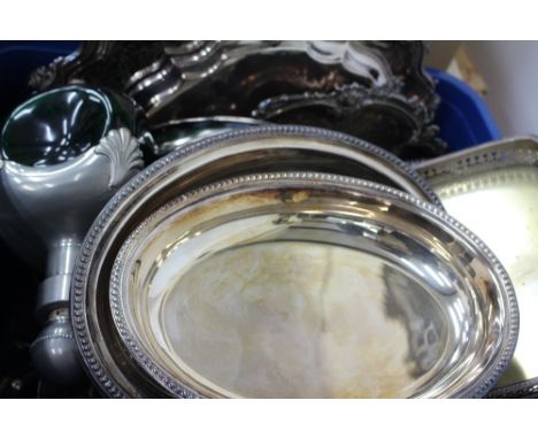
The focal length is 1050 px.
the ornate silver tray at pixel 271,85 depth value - 39.6 inches
